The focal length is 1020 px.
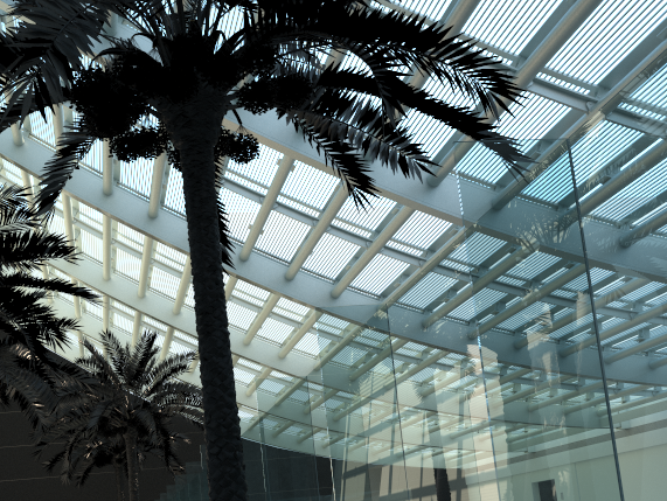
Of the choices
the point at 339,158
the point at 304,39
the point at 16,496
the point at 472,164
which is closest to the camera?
the point at 472,164

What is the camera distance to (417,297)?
6433 millimetres

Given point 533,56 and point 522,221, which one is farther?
point 533,56

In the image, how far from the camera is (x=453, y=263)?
228 inches

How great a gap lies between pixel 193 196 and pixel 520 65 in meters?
5.26

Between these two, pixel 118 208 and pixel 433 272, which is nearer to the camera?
pixel 433 272

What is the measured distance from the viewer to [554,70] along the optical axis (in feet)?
38.2

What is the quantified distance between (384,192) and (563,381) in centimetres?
1009

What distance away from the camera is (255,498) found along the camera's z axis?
12067mm

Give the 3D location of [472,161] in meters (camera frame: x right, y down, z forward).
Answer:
(0.57, -0.36, 4.32)

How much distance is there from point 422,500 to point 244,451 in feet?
19.8

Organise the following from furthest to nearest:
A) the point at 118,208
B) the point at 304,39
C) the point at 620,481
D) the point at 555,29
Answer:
the point at 118,208 > the point at 555,29 > the point at 304,39 > the point at 620,481

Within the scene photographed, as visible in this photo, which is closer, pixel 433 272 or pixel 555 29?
pixel 433 272

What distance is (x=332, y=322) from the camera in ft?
22.9

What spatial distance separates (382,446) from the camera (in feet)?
22.3

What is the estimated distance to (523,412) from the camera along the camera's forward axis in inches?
160

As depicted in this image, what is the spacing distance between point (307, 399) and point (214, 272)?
2633 mm

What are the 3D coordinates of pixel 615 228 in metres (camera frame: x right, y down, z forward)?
(1.09, -0.08, 4.08)

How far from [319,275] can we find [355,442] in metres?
13.3

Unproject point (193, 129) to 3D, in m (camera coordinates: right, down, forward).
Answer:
(-1.04, -0.89, 7.66)

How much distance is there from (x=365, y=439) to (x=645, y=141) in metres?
3.47

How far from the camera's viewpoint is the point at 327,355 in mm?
6893

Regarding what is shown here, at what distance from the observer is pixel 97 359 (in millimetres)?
25652
